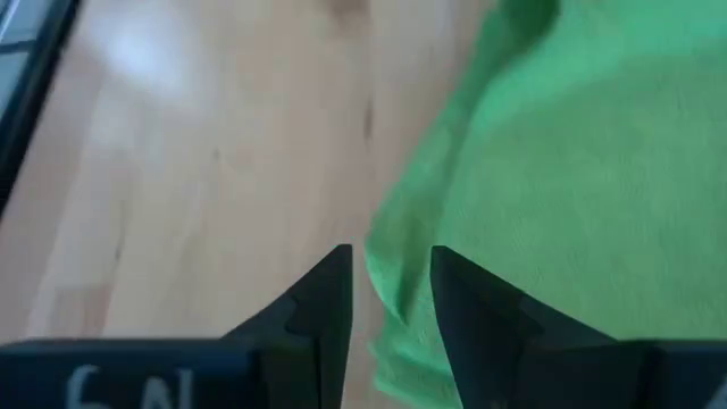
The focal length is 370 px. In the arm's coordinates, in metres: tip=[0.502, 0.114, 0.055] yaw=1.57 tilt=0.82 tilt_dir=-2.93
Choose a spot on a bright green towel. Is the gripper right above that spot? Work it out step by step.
Bright green towel: pixel (563, 182)
Where the gripper would land: (414, 300)
Error right in the image ≈ 0.069 m
Error up in the image ≈ 0.050 m
Image right, in the arm's axes = (cos(yaw), sin(yaw)) = (cos(1.57), sin(1.57)) = (0.001, 1.000)
Image up, in the arm's axes = (-sin(yaw), cos(yaw)) = (-1.000, 0.001)
Move = error right · image right + error up · image up = 0.069 · (0.001, 1.000) + 0.050 · (-1.000, 0.001) = (-0.050, 0.069) m
Target = tip + move = (0.502, 0.114) + (-0.050, 0.069) = (0.452, 0.183) m
Length of the move = √((-0.050)² + 0.069²) = 0.085 m
Lined up (within 0.02 m)? 0.085 ≥ 0.02, so no
